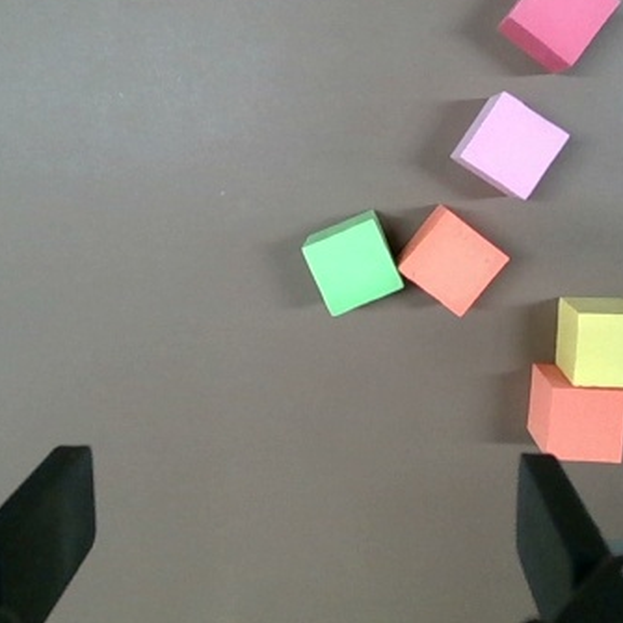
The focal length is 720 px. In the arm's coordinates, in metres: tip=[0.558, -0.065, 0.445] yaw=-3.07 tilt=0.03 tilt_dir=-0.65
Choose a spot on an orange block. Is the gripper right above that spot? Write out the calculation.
Orange block: pixel (447, 257)
Where the gripper would land: (352, 265)
Offset right in the image ≈ 0.074 m
Offset up in the image ≈ 0.006 m
Image right, in the arm's axes = (cos(yaw), sin(yaw)) = (cos(-3.07), sin(-3.07)) = (-0.997, -0.072)
Image up, in the arm's axes = (-sin(yaw), cos(yaw)) = (0.072, -0.997)
Move = offset right * image right + offset up * image up = 0.074 * (-0.997, -0.072) + 0.006 * (0.072, -0.997) = (-0.073, -0.011) m
Target = tip + move = (0.558, -0.065) + (-0.073, -0.011) = (0.485, -0.076) m
Distance to move = sqrt((-0.073)^2 + (-0.011)^2) = 0.074 m
Lined up (within 0.02 m)? 0.074 >= 0.02, so no
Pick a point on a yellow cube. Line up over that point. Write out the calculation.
Yellow cube: pixel (609, 335)
Where the gripper would land: (352, 265)
Offset right in the image ≈ 0.196 m
Offset up in the image ≈ -0.057 m
Image right, in the arm's axes = (cos(yaw), sin(yaw)) = (cos(-3.07), sin(-3.07)) = (-0.997, -0.072)
Image up, in the arm's axes = (-sin(yaw), cos(yaw)) = (0.072, -0.997)
Move = offset right * image right + offset up * image up = 0.196 * (-0.997, -0.072) + (-0.057) * (0.072, -0.997) = (-0.200, 0.043) m
Target = tip + move = (0.558, -0.065) + (-0.200, 0.043) = (0.358, -0.022) m
Distance to move = sqrt((-0.200)^2 + 0.043^2) = 0.205 m
Lined up already (within 0.02 m)? 0.205 >= 0.02, so no
